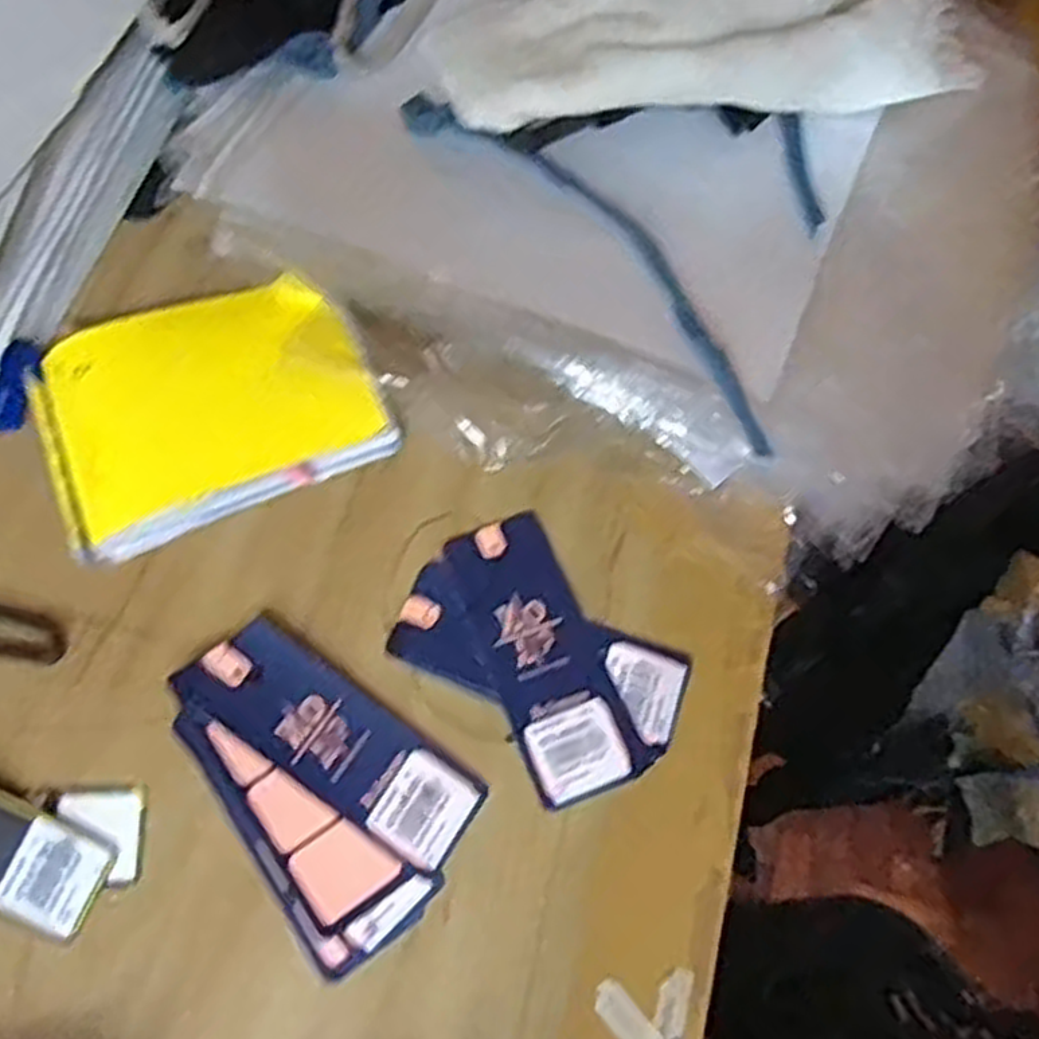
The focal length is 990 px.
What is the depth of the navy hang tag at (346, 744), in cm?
39.7
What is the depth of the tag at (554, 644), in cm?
41.4
